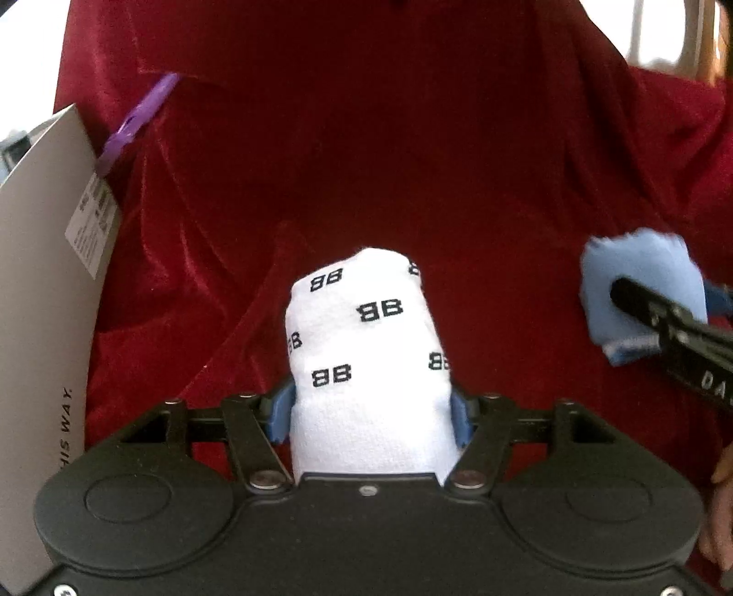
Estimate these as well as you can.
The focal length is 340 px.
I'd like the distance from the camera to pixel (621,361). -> That's 18.6 cm.
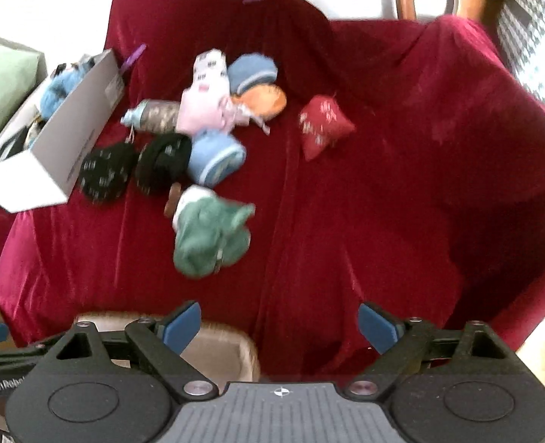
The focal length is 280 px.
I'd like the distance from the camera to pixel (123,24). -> That's 36.1 cm.
